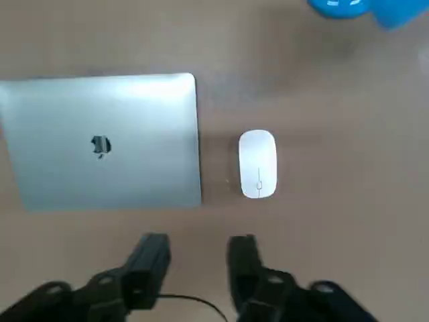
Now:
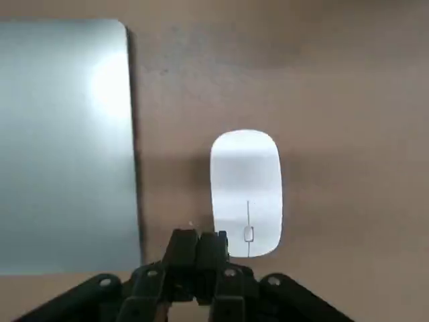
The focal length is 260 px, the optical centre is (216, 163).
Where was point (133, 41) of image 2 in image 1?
[197, 81]
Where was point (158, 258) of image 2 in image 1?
[209, 198]
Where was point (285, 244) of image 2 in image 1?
[278, 191]
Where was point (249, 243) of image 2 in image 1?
[259, 189]
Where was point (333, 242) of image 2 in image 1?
[305, 191]
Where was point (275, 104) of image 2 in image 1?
[274, 115]
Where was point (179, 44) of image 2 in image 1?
[222, 83]
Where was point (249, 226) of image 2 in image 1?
[259, 181]
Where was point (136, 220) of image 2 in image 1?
[198, 177]
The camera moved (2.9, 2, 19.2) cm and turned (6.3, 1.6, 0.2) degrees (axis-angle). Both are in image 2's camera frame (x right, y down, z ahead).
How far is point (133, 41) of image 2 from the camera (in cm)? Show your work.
Match in image 1: (197, 81)
Lens distortion: small
Corrected for the turn = (197, 81) rotated by (-6.3, -1.6, -0.2) degrees = (190, 111)
Parallax in y = 111 − 41 = 70 px
Pixels from centre = 111 − 163 = -52 px
Depth = (focal length × move down − pixels from centre × move ahead) ÷ parallax = (260 × 2 − (-52) × 19.2) ÷ 70 = (520 − (-998.4)) ÷ 70 = 1518.4 ÷ 70 = 21.7 cm
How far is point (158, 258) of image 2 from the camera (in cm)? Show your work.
Match in image 1: (209, 198)
Lens distortion: small
Corrected for the turn = (209, 198) rotated by (-6.3, -1.6, -0.2) degrees = (202, 228)
Parallax in x = 202 − 158 = 44 px
Pixels from centre = 202 − 216 = -14 px
Depth = (focal length × move right − pixels from centre × move ahead) ÷ parallax = (260 × 2.9 − (-14) × 19.2) ÷ 44 = (754 − (-268.8)) ÷ 44 = 1022.8 ÷ 44 = 23.2 cm
